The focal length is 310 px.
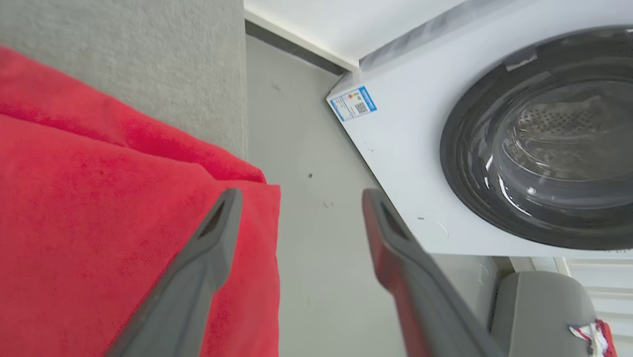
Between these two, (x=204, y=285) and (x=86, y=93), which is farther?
(x=86, y=93)

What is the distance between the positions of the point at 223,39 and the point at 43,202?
0.156 meters

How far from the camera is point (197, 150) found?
0.543 feet

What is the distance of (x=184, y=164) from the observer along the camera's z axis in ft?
0.494

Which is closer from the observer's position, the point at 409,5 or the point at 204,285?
the point at 204,285

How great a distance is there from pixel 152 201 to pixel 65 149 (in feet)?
0.133

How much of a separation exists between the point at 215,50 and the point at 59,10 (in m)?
0.090

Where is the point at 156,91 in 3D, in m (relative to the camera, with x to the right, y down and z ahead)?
(-0.088, -0.048, 0.162)

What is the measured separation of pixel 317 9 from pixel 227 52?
48.3cm

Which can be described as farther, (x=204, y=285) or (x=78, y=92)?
(x=78, y=92)

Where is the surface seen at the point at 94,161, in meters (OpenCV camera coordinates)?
(-0.093, -0.007, 0.120)

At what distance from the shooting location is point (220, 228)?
0.083 m

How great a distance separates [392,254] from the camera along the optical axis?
0.080 m

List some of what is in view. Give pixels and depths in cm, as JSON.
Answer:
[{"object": "garment", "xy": [53, 221], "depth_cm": 10.9}]

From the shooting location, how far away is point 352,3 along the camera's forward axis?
2.037 feet

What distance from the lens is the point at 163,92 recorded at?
0.165 metres

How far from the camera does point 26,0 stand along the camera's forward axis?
0.395ft

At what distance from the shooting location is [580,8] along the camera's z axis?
1.366 ft
